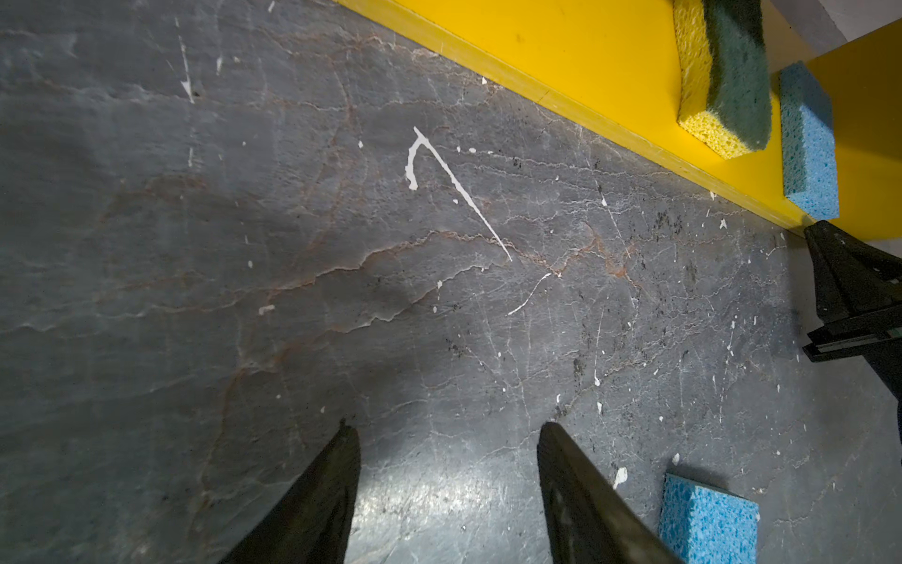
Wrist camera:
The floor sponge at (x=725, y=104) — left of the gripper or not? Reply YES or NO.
NO.

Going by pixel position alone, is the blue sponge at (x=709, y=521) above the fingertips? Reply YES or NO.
NO.

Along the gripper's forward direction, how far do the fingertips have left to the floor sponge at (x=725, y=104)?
Along the gripper's pointing direction, the floor sponge at (x=725, y=104) lies ahead of the fingertips by 15.0 cm.

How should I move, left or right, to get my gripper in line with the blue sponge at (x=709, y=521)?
Aligning the TCP with the blue sponge at (x=709, y=521) requires a shift to the right.

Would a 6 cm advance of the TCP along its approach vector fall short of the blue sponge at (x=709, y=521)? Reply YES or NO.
NO.

